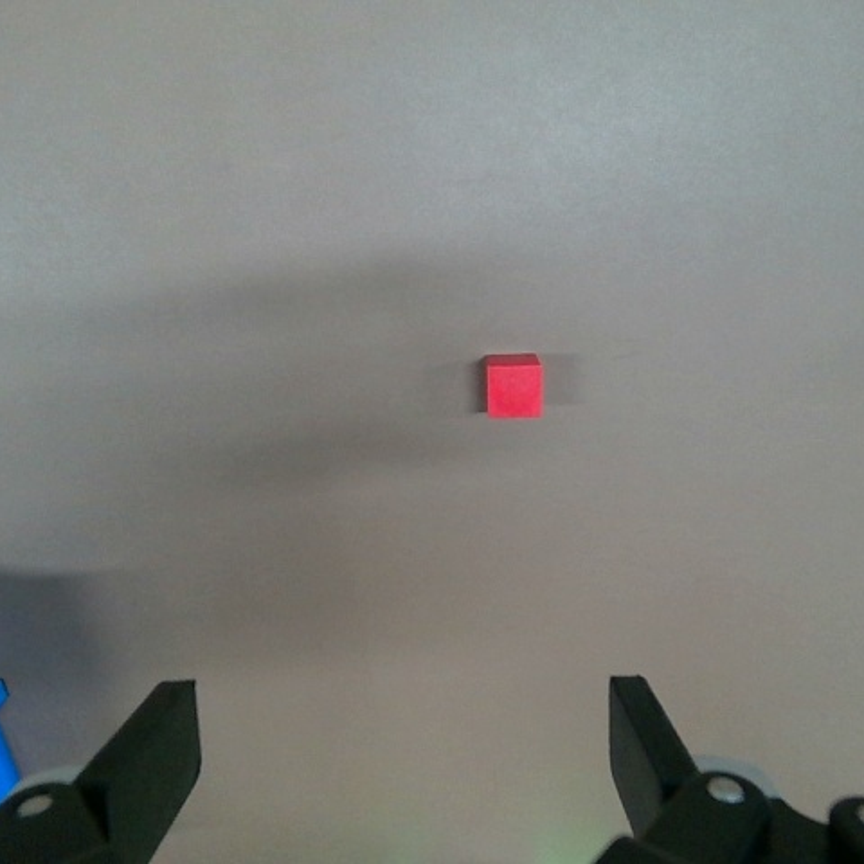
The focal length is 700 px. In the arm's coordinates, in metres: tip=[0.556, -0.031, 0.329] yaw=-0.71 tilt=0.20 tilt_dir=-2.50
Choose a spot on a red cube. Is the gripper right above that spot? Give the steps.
Red cube: at (513, 384)
Going straight down, the gripper lands at: (451, 369)
Error right in the image ≈ 0.042 m
Error up in the image ≈ -0.002 m
Image right, in the arm's axes = (cos(yaw), sin(yaw)) = (cos(-0.71), sin(-0.71)) = (0.758, -0.652)
Image up, in the arm's axes = (-sin(yaw), cos(yaw)) = (0.652, 0.758)
Move = error right · image right + error up · image up = 0.042 · (0.758, -0.652) + (-0.002) · (0.652, 0.758) = (0.031, -0.029) m
Target = tip + move = (0.556, -0.031) + (0.031, -0.029) = (0.587, -0.060) m
Distance to move = √(0.031² + (-0.029)²) = 0.042 m
Lined up (within 0.02 m)? 0.042 ≥ 0.02, so no
